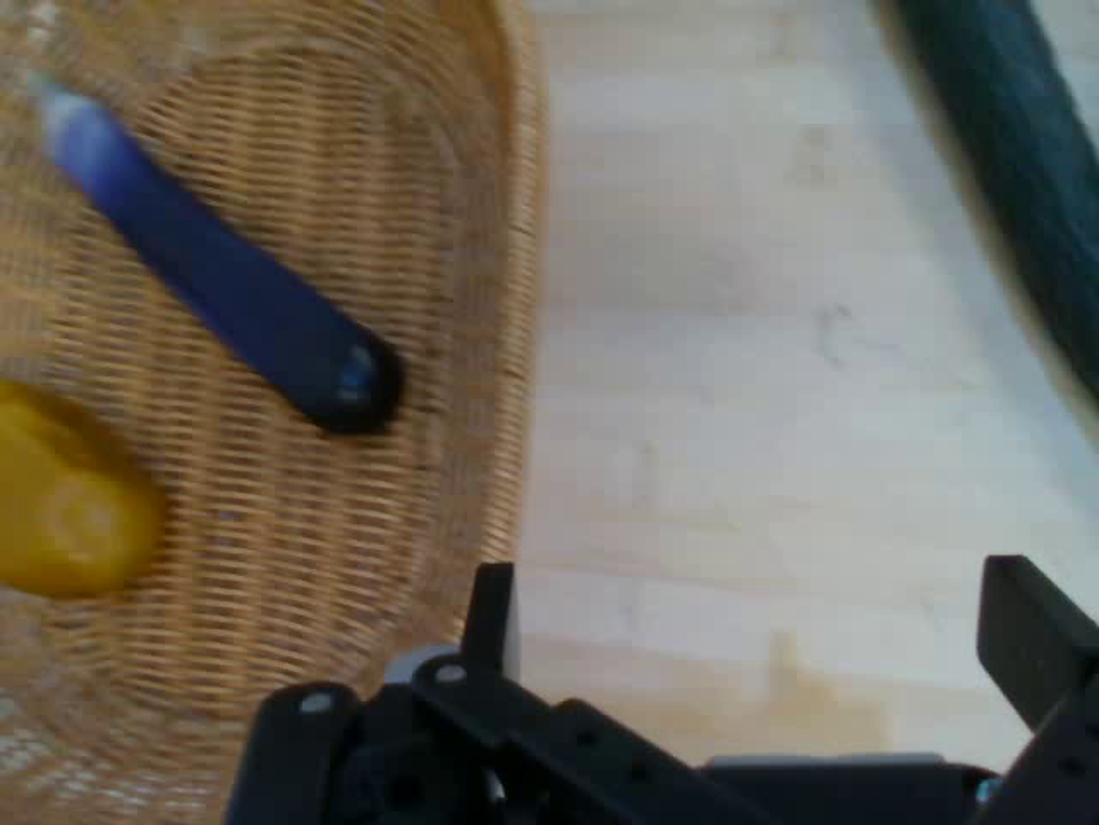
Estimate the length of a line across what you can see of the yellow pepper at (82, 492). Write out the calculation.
Actual span ≈ 6.8 cm
Endpoints: (82, 411), (82, 595)
Apparent span = 595 − 411 = 184 px
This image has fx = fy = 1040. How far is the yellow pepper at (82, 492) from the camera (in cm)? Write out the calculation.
Distance from the camera = focal length × actual span ÷ apparent span = 1040 × 6.8 ÷ 184 = 38.4 cm
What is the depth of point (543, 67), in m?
0.42
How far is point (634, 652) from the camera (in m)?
0.37
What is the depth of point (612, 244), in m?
0.40
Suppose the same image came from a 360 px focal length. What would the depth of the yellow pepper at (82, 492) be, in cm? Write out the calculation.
Distance from the camera = focal length × actual span ÷ apparent span = 360 × 6.8 ÷ 184 = 13.3 cm
